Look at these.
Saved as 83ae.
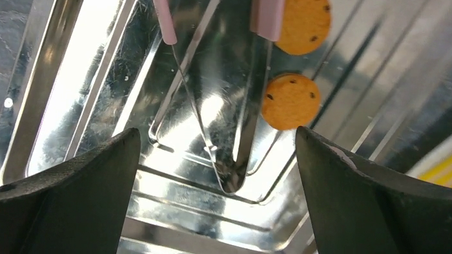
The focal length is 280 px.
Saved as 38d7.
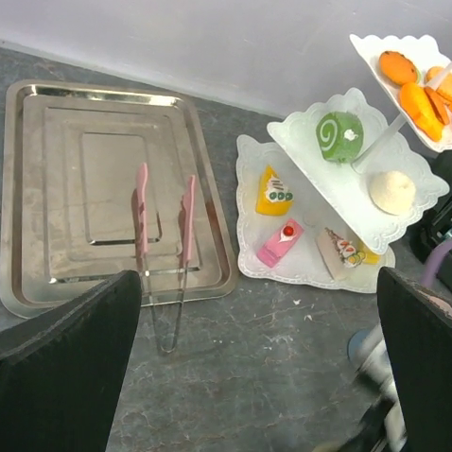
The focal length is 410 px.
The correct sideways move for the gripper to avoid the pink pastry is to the left.
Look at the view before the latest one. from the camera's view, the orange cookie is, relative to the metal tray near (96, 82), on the right.
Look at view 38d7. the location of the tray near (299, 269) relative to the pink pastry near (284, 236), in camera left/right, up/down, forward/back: 2 centimeters right, 4 centimeters down and 2 centimeters forward
